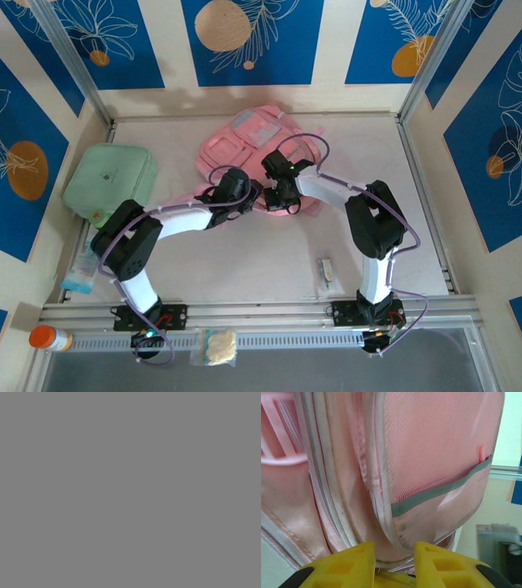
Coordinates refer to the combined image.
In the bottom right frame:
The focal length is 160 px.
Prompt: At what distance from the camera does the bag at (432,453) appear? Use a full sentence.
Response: The bag at (432,453) appears at a camera distance of 4.7 inches.

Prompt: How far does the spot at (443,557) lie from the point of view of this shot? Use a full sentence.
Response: Looking through the camera, the spot at (443,557) is about 2.8 inches away.

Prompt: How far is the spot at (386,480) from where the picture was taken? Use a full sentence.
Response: Measured from the camera, the spot at (386,480) is 3.6 inches away.

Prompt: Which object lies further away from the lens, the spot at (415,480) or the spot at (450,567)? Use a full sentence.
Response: Between the spot at (450,567) and the spot at (415,480), the one that lies farther from the camera is the spot at (415,480).

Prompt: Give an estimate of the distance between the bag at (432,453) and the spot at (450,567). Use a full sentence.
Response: Measured in 3D, the distance from the bag at (432,453) to the spot at (450,567) is 3.1 inches.

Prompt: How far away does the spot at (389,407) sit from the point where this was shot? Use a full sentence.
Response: The distance from the camera to the spot at (389,407) comes out to 3.2 inches.

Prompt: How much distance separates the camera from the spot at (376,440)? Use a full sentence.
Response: The depth of the spot at (376,440) is 3.2 inches.

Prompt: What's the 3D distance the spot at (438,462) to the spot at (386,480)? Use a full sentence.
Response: As the crow flies, the spot at (438,462) to the spot at (386,480) is 2.2 inches.

